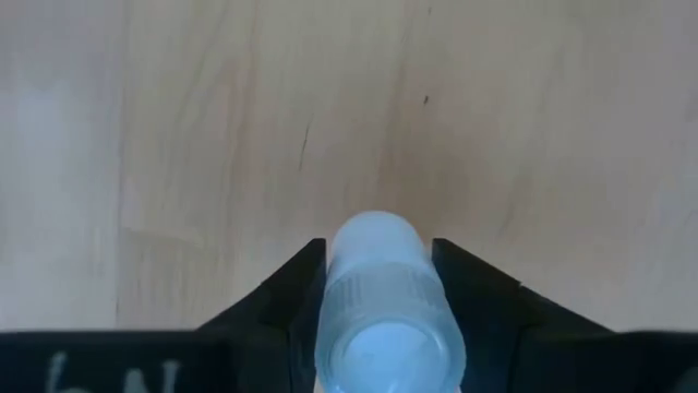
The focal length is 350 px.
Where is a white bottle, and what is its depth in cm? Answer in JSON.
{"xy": [388, 347], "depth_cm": 6.9}
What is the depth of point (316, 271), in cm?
8.1
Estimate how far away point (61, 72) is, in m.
0.127
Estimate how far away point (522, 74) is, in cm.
11.5
